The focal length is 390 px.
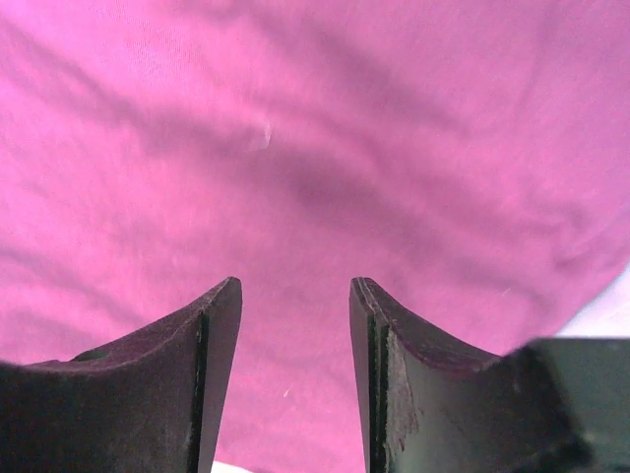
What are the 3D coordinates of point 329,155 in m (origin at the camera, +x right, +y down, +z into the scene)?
(0.006, -0.040, 0.183)

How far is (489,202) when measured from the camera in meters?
0.19

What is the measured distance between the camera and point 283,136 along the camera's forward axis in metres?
0.18

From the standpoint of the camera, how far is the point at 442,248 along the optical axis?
0.20m

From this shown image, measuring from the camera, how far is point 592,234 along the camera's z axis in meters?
0.19

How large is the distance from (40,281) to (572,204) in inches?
11.95

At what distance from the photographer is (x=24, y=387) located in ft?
0.13

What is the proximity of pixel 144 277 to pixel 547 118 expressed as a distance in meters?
0.23

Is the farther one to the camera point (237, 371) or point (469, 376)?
point (237, 371)

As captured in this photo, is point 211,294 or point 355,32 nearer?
point 211,294

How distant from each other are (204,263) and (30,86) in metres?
0.12

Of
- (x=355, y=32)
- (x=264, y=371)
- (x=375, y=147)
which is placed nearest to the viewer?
(x=355, y=32)

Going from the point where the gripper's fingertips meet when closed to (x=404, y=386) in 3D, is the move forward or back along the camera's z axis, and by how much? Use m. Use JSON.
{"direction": "back", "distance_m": 0.081}

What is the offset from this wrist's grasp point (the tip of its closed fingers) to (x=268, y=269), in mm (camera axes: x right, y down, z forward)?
(-19, 0, 71)

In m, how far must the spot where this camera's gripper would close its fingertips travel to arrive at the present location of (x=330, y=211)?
0.06

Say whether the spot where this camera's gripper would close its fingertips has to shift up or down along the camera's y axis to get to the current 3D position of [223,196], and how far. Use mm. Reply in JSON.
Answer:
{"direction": "up", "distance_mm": 39}

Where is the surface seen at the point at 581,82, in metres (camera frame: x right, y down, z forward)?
(0.110, -0.065, 0.158)

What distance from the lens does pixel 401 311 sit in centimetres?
10.4

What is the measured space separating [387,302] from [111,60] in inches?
6.20

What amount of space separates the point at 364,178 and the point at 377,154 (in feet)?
0.04

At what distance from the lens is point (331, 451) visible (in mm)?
313

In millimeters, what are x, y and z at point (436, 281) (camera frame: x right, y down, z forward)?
(68, 23, 216)

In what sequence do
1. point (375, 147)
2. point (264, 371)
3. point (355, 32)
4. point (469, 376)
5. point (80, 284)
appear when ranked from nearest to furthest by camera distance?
point (469, 376) < point (355, 32) < point (375, 147) < point (80, 284) < point (264, 371)

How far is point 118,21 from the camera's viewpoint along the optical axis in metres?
0.16

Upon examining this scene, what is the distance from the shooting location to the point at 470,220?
0.20 metres

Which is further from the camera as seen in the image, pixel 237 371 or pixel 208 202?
pixel 237 371
